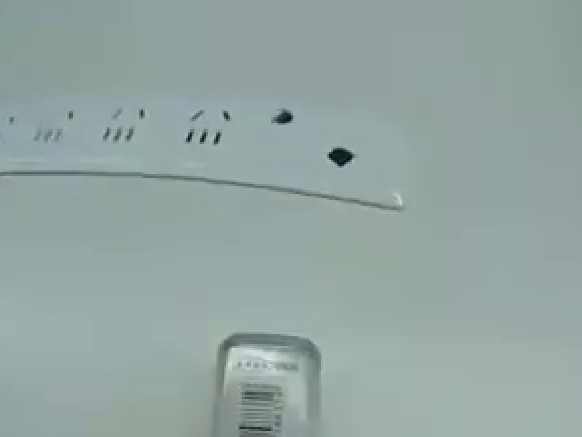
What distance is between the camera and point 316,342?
0.138 m

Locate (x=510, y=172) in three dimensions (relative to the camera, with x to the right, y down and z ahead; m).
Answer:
(0.105, -0.028, 0.189)

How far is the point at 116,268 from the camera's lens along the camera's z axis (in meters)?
0.152

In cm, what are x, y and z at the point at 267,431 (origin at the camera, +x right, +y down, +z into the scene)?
(-0.5, 5.0, 9.3)

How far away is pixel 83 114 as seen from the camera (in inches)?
8.02

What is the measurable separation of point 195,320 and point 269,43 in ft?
0.557

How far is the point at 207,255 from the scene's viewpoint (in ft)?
0.510

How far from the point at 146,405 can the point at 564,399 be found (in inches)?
6.09

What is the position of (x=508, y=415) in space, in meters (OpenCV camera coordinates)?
(0.079, 0.064, 0.125)

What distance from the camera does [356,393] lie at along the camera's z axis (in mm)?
129

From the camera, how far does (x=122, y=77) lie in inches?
8.66

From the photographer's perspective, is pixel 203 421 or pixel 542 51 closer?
pixel 203 421

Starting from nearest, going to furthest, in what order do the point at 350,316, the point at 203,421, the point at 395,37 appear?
the point at 203,421 < the point at 350,316 < the point at 395,37

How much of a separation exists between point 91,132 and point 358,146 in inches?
4.99

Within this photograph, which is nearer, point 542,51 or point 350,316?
point 350,316

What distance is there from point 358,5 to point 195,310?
0.786ft

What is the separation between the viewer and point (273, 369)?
102 mm

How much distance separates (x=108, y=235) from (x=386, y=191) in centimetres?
11.4

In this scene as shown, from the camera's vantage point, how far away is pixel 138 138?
19.1 centimetres

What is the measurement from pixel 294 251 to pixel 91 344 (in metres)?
0.081

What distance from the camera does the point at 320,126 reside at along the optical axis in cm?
19.6

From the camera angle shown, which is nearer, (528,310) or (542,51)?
(528,310)

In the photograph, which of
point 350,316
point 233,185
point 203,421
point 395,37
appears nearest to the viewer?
point 203,421
